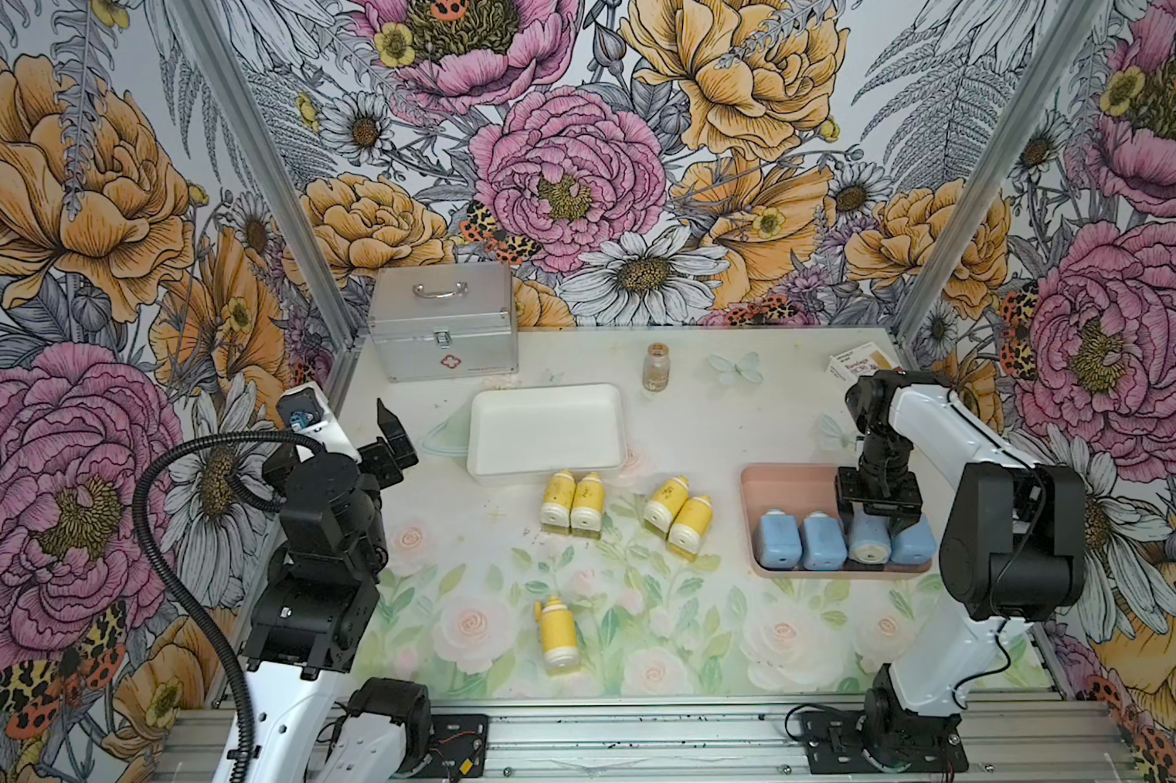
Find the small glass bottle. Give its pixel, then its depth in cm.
(656, 366), 111.1 cm
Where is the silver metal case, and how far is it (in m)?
(425, 322), 1.058 m
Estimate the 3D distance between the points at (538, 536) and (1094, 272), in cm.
87.9
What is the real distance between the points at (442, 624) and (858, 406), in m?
0.671
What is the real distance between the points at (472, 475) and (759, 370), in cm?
59.3
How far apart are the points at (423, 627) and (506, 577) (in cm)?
13.5
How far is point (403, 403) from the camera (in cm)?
112.0
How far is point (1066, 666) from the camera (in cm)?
85.6
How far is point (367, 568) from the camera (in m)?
0.539
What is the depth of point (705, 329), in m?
1.292
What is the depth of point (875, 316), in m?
1.268
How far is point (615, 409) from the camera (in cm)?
110.2
